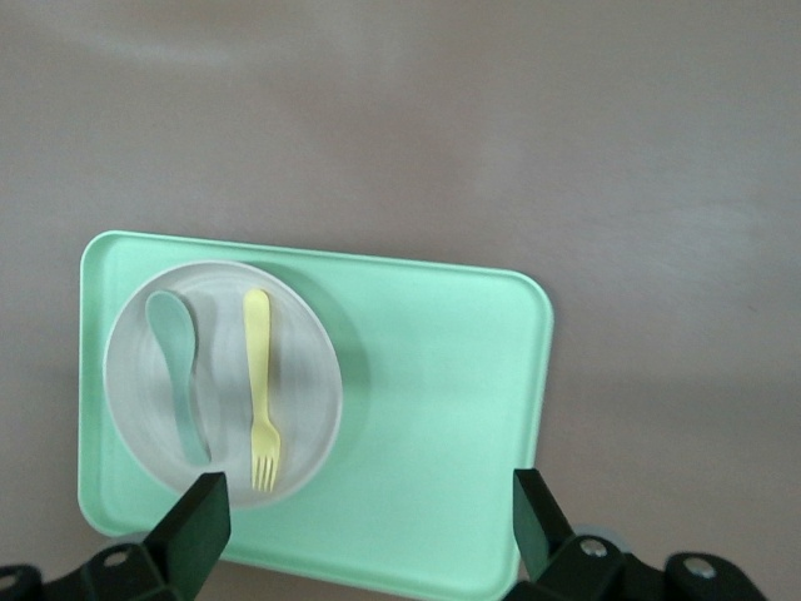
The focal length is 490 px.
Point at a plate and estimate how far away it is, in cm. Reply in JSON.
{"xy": [213, 287], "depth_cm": 38.2}
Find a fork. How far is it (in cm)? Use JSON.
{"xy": [265, 438], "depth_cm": 39.1}
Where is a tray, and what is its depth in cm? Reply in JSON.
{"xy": [443, 344], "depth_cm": 36.7}
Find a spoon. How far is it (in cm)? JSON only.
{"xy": [170, 324], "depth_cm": 38.0}
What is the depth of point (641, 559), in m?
0.362
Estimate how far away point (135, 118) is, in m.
0.387
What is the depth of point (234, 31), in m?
0.367
